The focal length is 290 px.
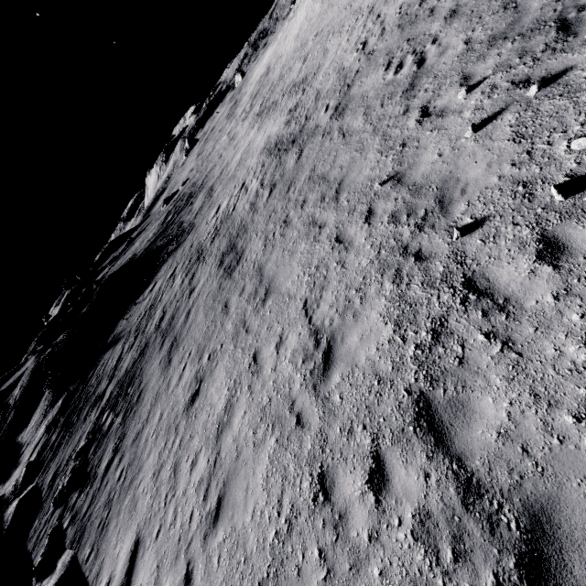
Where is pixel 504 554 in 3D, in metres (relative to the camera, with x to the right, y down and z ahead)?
(2.23, 2.77, 3.10)

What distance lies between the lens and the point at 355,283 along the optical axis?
6.84 meters

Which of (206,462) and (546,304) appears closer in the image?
(546,304)

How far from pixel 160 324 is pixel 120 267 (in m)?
25.2

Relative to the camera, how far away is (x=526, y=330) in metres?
3.92

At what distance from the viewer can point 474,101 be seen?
6832 millimetres

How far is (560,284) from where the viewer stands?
3885 millimetres

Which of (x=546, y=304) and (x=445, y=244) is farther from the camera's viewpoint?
(x=445, y=244)

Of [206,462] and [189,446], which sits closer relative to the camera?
[206,462]

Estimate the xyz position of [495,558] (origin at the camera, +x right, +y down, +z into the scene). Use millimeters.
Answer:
(2167, 2832, 3131)

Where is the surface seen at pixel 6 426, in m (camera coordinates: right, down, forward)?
(-27.30, 12.71, 27.95)

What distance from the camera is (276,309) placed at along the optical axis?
29.1 feet

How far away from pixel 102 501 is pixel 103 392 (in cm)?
840

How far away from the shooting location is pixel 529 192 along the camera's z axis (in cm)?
480

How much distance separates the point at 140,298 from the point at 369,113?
2114 centimetres

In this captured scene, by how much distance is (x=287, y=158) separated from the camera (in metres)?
15.4

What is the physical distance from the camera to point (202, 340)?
11836 millimetres

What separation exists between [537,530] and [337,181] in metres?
9.40

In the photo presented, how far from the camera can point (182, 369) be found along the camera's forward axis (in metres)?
11.9

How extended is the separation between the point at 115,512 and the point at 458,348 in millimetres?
12202

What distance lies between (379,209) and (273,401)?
5465 millimetres

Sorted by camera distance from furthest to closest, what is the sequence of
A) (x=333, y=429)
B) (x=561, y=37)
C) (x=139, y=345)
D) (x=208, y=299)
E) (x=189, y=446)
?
1. (x=139, y=345)
2. (x=208, y=299)
3. (x=189, y=446)
4. (x=561, y=37)
5. (x=333, y=429)

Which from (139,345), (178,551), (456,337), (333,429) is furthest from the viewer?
(139,345)
